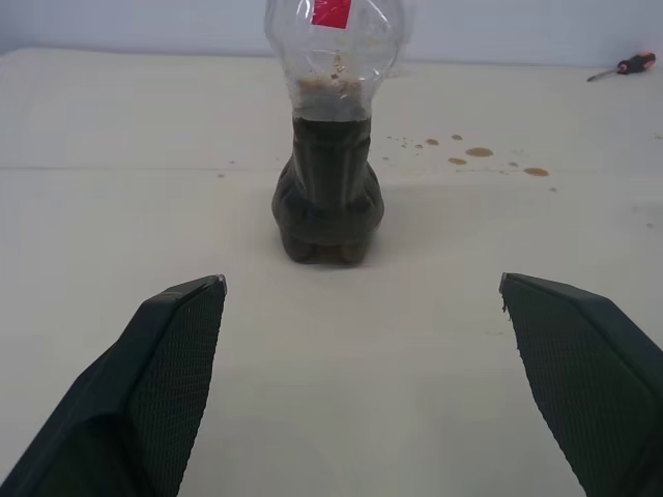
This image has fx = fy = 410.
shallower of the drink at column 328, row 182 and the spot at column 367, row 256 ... The drink at column 328, row 182
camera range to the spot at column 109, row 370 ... 62 mm
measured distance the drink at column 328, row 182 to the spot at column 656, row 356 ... 150 mm
